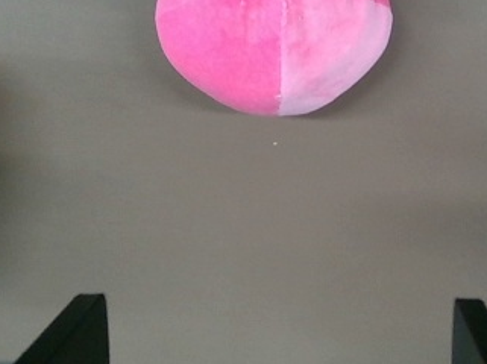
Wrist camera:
What is the distance between the camera and the toy? Round it. Use a full sentence.
The z-distance from the camera to the toy is 41 cm.

left shift needed to align gripper with the toy? True or false?
true

